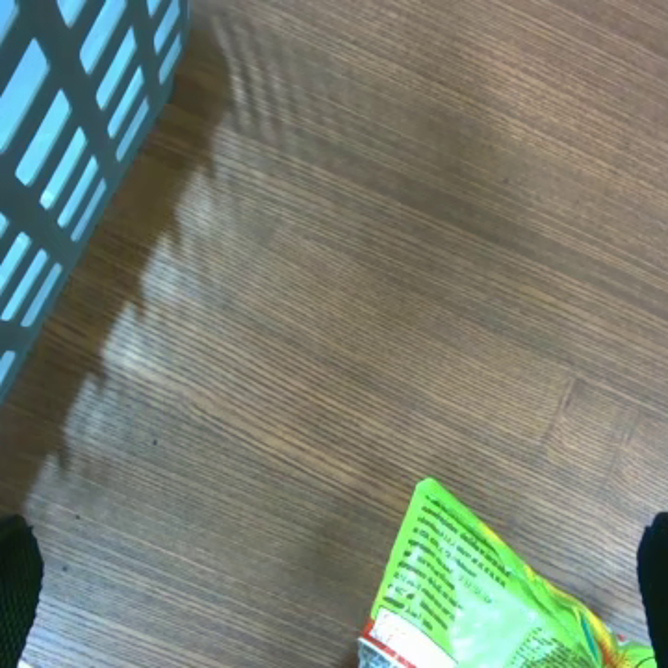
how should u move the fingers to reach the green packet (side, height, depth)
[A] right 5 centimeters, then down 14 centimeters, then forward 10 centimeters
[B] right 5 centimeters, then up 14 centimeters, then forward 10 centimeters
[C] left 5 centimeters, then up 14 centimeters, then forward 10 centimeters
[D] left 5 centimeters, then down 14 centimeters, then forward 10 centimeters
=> [A] right 5 centimeters, then down 14 centimeters, then forward 10 centimeters
